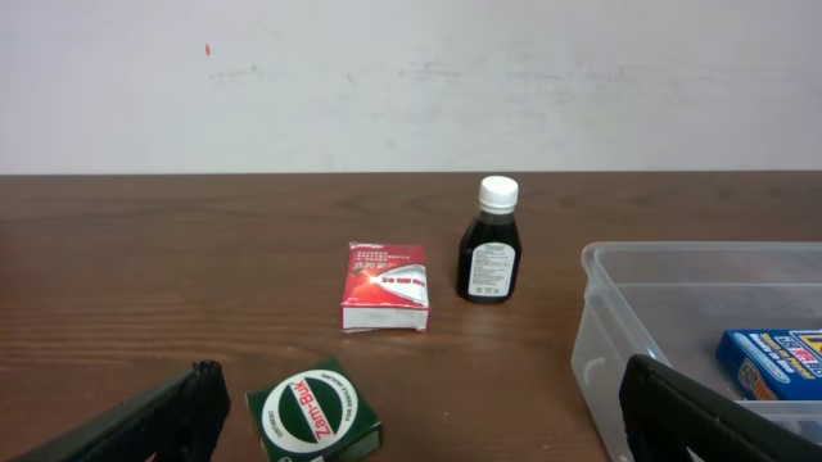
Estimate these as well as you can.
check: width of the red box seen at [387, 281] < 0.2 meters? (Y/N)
Y
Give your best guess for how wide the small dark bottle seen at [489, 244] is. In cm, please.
4.8 centimeters
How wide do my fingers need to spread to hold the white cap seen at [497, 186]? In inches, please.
1.1 inches
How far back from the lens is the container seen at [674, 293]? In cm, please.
28.8 centimeters
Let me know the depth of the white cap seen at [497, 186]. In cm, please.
32.7 centimeters
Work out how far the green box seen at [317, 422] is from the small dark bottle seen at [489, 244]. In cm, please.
18.4 centimeters
